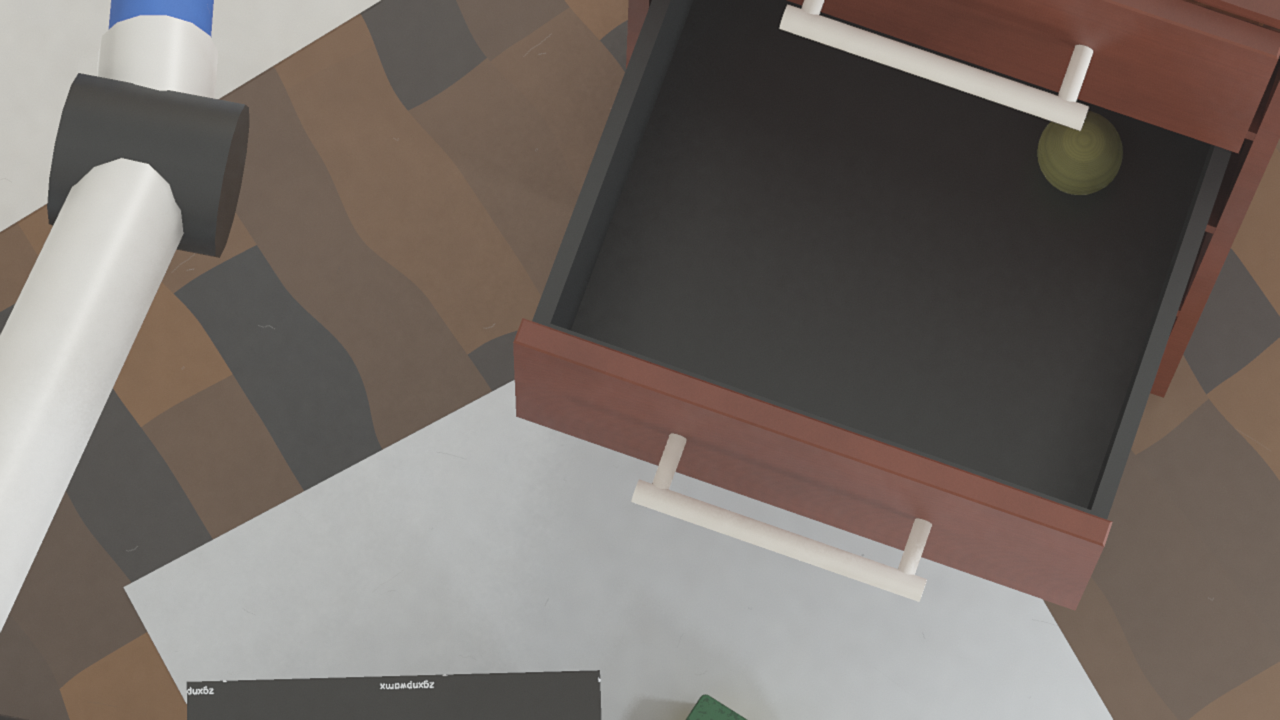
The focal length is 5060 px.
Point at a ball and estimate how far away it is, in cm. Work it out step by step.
Location: (1080, 155)
Edge pixels: (1040, 165), (1121, 143)
Span in the image = sqrt((1121 - 1040)**2 + (165 - 143)**2) = 84 px
True span ~ 3.9 cm
Distance from the camera = focal length * true span / span in the image = 5060 * 3.9 / 84 = 234.9 cm
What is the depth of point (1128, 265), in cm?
237.7
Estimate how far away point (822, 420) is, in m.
2.25
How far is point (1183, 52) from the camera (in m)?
2.15
